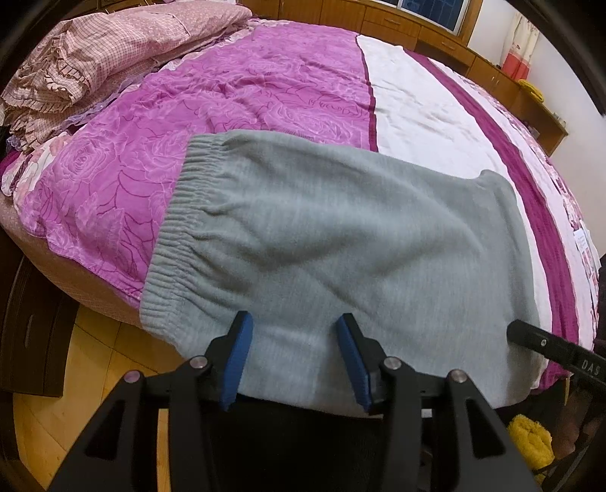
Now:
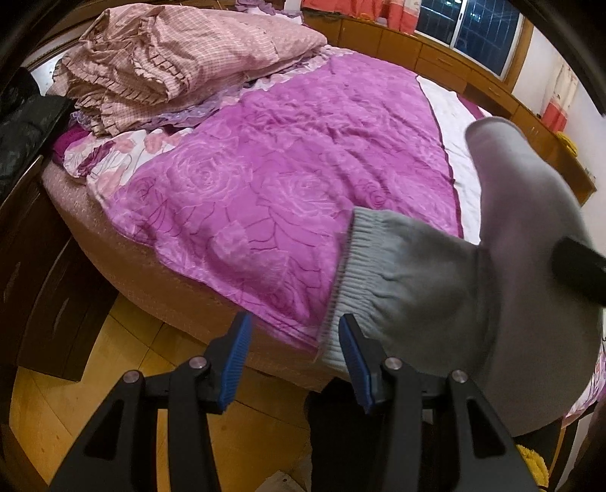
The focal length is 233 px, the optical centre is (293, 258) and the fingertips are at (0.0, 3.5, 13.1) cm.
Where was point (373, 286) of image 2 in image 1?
[193, 226]
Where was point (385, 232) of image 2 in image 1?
[226, 156]
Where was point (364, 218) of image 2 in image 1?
[200, 145]
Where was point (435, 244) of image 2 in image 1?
[302, 158]
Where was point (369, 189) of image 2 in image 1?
[237, 125]
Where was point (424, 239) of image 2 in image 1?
[281, 153]
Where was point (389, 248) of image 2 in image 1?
[226, 174]
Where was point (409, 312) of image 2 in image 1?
[245, 254]
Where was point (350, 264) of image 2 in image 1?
[171, 204]
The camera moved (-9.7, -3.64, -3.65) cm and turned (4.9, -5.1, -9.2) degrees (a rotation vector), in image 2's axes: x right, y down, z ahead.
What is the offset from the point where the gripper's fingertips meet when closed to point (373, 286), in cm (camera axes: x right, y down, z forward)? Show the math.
Same point in image 1: (193, 226)
Lens distortion: small
Without the rotation = (193, 226) rotated by (-4.9, 5.1, 9.2) degrees = (222, 233)
Parallax in x = 222 − 373 = -151 px
Pixels from centre = 222 − 293 = -71 px
Depth = (focal length × move right − pixels from centre × move ahead) / parallax = (233 × (-9.7) − (-71) × (-3.65)) / (-151) = (-2260.1 − 259.15) / (-151) = -2519.25 / (-151) = 16.7 cm
Right of the camera ≈ 6.0 cm
Down from the camera ≈ 2.1 cm
Offset = (right, down, depth) − fingertips = (6.0, 2.1, 16.7) − (0.0, 3.5, 13.1) = (6.0, -1.4, 3.6) cm
Is that point where the fingertips would close? no
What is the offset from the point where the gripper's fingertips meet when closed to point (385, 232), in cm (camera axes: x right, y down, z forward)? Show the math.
Same point in image 1: (226, 156)
Lens distortion: too large to triangulate
Depth by eye ≈ 17.4 cm
Right of the camera ≈ 7.3 cm
Down from the camera ≈ -2.0 cm
Offset = (right, down, depth) − fingertips = (7.3, -2.0, 17.4) − (0.0, 3.5, 13.1) = (7.3, -5.5, 4.3) cm
Is that point where the fingertips would close? no
